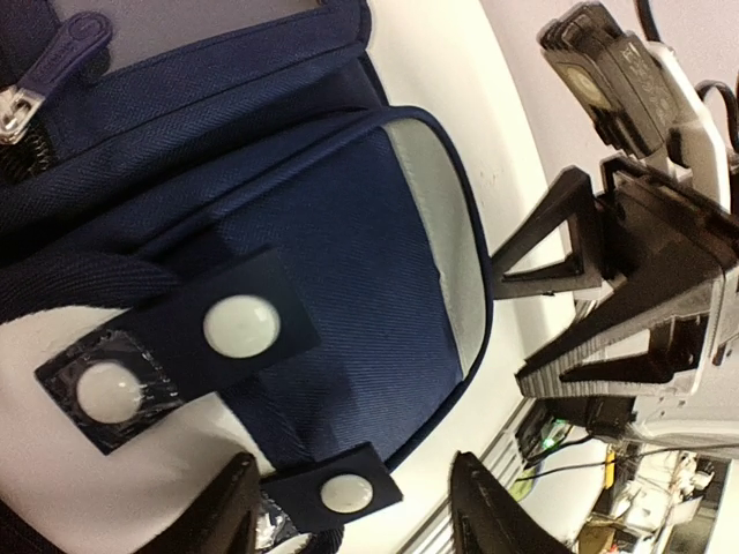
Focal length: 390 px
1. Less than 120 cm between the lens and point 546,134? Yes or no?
Yes.
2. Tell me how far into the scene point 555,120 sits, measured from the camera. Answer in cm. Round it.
48 cm.
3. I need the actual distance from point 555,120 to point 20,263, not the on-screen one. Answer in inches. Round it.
23 in.
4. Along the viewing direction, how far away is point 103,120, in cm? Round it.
7 cm.
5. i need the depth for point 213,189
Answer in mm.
88 mm.
